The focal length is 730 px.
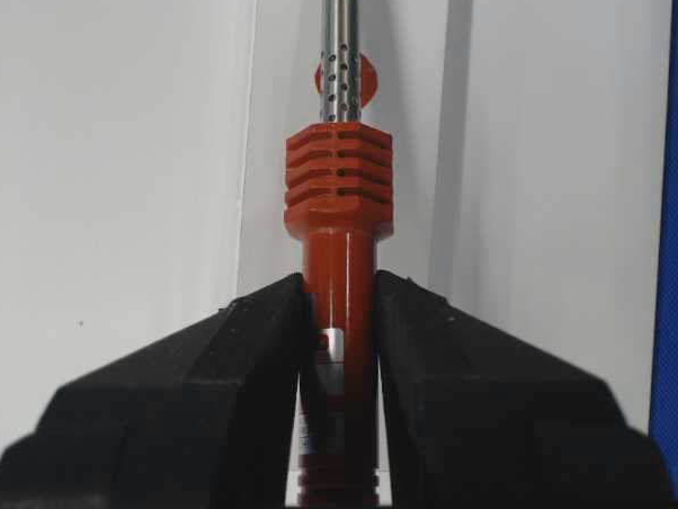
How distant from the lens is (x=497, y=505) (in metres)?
0.07

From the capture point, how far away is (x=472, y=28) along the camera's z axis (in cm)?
23.3

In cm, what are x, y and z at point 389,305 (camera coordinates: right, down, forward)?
(0.9, 0.9, 13.2)

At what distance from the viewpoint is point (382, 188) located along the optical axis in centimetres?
15.6

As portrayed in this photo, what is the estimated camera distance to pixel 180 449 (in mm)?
72

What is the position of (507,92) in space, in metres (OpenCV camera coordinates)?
(0.054, -0.051, 0.234)

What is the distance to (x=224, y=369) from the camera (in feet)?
0.29

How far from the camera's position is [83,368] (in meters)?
0.21

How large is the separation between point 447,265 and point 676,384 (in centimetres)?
9.1

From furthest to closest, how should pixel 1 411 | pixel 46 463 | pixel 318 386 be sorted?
pixel 1 411 → pixel 318 386 → pixel 46 463

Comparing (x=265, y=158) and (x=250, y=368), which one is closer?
(x=250, y=368)

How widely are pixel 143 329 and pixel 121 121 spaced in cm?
6.0

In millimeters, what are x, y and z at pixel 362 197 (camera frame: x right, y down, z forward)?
(5, -12, 153)

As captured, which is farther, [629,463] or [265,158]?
[265,158]

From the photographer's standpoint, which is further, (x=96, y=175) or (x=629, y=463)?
(x=96, y=175)

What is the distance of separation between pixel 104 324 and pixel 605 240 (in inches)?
6.24

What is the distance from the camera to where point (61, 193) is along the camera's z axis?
8.21 inches

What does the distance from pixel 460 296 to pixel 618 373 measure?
2.36 inches

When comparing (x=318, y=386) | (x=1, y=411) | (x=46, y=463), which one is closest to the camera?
(x=46, y=463)

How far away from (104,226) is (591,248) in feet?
0.50

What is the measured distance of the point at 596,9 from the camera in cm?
24.1

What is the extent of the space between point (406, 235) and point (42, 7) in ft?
0.40

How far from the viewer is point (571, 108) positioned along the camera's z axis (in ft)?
0.78
